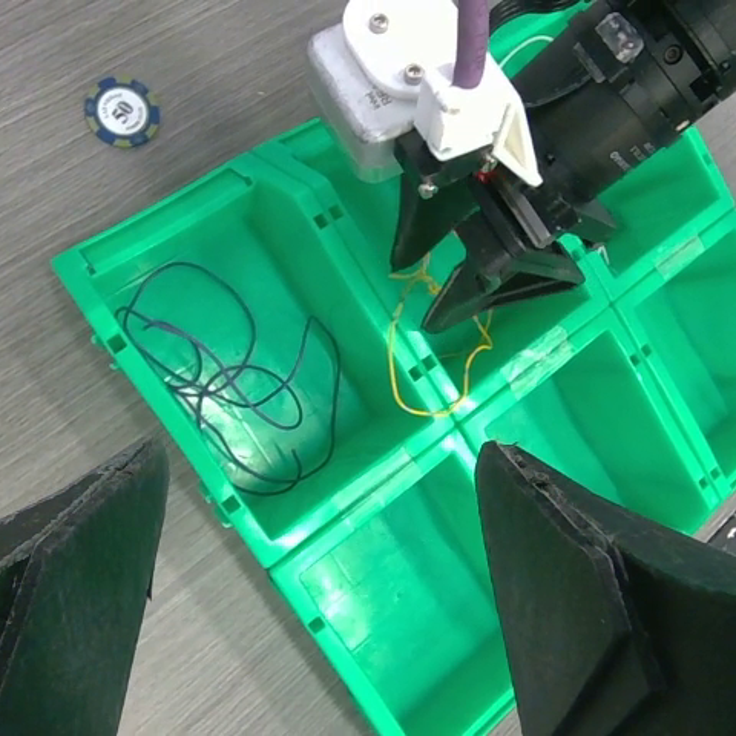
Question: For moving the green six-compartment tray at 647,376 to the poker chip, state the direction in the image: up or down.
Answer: up

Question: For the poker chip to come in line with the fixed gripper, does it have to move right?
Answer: Yes.

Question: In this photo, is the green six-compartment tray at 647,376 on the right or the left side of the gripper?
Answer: right

